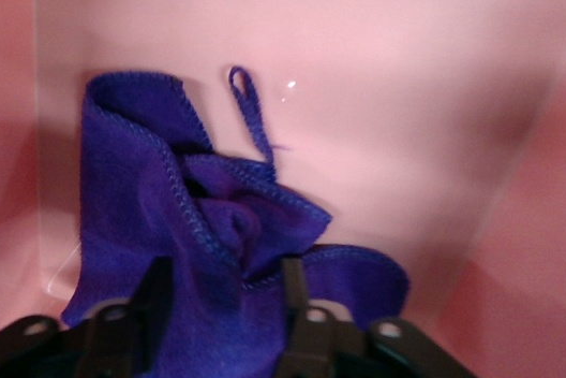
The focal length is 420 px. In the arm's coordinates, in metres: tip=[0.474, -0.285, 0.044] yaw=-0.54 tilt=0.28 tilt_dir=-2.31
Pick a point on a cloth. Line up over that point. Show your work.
Cloth: pixel (160, 195)
Spot straight below the gripper: (229, 281)
Gap right in the picture ≈ -0.031 m
Gap up in the picture ≈ 0.026 m
Picture right, in the arm's axes = (cos(yaw), sin(yaw)) = (cos(-0.54), sin(-0.54)) = (0.858, -0.514)
Picture up, in the arm's axes = (-sin(yaw), cos(yaw)) = (0.514, 0.858)
Move = gap right * picture right + gap up * picture up = -0.031 * (0.858, -0.514) + 0.026 * (0.514, 0.858) = (-0.013, 0.038) m
New position = tip + move = (0.474, -0.285) + (-0.013, 0.038) = (0.461, -0.247) m
Length of the move = sqrt((-0.013)^2 + 0.038^2) = 0.040 m
Lined up already (within 0.02 m)? 0.040 >= 0.02, so no
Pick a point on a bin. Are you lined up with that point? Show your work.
Bin: pixel (417, 43)
Spot straight below the gripper: (229, 281)
Gap right in the picture ≈ 0.075 m
Gap up in the picture ≈ 0.085 m
Picture right, in the arm's axes = (cos(yaw), sin(yaw)) = (cos(-0.54), sin(-0.54)) = (0.858, -0.514)
Picture up, in the arm's axes = (-sin(yaw), cos(yaw)) = (0.514, 0.858)
Move = gap right * picture right + gap up * picture up = 0.075 * (0.858, -0.514) + 0.085 * (0.514, 0.858) = (0.108, 0.034) m
New position = tip + move = (0.474, -0.285) + (0.108, 0.034) = (0.582, -0.251) m
Length of the move = sqrt(0.108^2 + 0.034^2) = 0.113 m
Lined up (within 0.02 m)? 0.113 >= 0.02, so no
